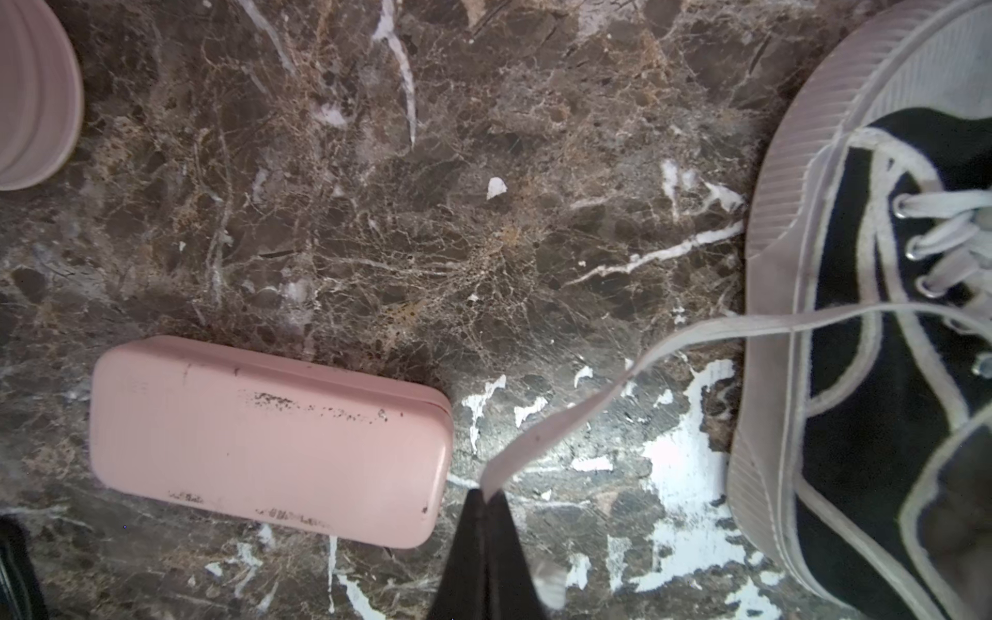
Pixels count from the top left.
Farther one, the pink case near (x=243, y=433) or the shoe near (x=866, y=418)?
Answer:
That's the pink case.
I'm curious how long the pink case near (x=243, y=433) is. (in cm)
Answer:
Around 16.2 cm long.
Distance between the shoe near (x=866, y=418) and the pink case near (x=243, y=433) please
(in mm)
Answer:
Close to 255 mm.
